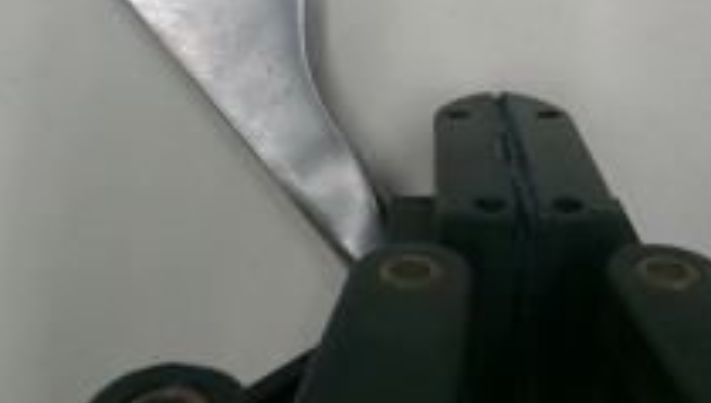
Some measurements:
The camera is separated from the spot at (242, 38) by 10.8 centimetres.
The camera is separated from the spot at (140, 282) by 11.1 centimetres.
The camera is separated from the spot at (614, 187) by 10.6 centimetres.
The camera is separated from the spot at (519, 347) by 8.0 centimetres.
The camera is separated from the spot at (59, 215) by 11.1 centimetres.
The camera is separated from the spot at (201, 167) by 10.9 centimetres.
